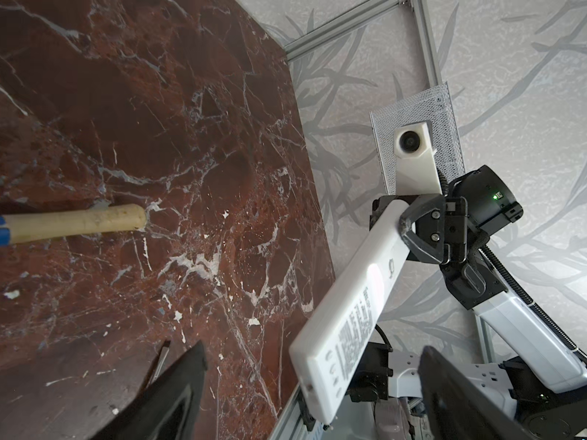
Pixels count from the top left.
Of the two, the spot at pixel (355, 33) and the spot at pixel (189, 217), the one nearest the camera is the spot at pixel (189, 217).
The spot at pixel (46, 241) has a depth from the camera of 197mm.
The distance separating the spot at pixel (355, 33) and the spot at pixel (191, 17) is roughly 502mm.
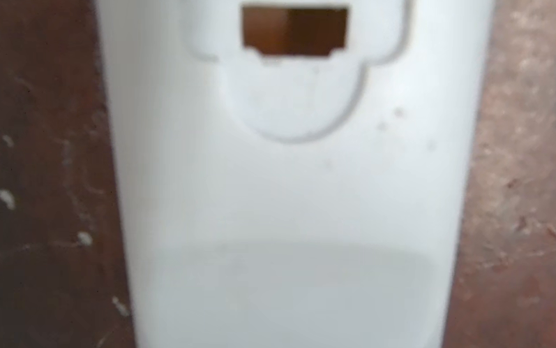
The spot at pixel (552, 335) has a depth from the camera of 91mm.
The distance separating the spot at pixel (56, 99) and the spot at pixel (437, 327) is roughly 67mm.
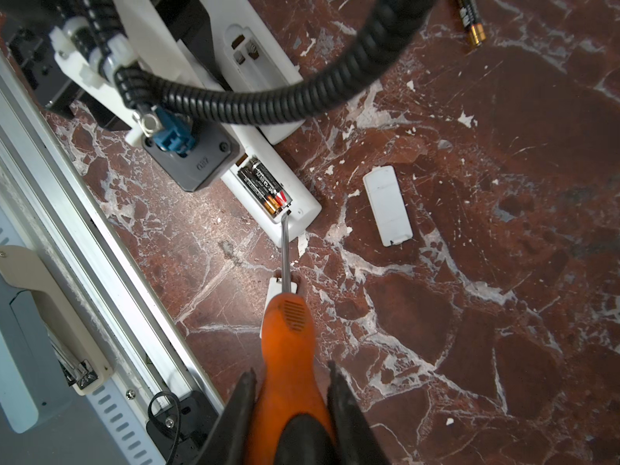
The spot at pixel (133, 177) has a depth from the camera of 237mm.
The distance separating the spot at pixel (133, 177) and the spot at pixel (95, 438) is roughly 269mm.
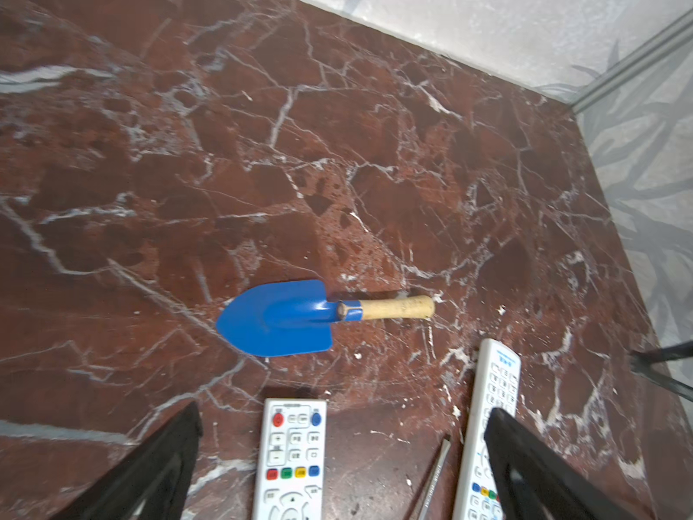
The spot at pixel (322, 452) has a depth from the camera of 227mm.
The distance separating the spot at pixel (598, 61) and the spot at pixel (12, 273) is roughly 950mm.
